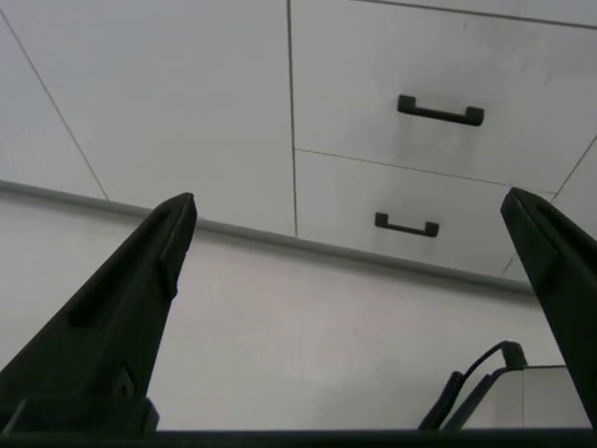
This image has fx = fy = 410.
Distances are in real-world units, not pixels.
Could you work out the distance between the point at 281,354 and the point at 190,123? Answer: 39.4 centimeters
distance from camera to the point at 570,113? Answer: 41.4 centimeters
Distance between the point at 378,128 and the point at 168,107 please Answer: 28.4 centimeters
Assess if the point at 397,340 is at a larger distance from the camera than the point at 168,107. Answer: yes
Please estimate how far the point at 397,340 lies from the point at 15,233. Answer: 78.0 centimeters
Does the point at 15,233 sit beyond the 40 centimeters mark from the camera? Answer: yes
what is distance of the point at 190,123 to the camera Answer: 57.1 centimeters
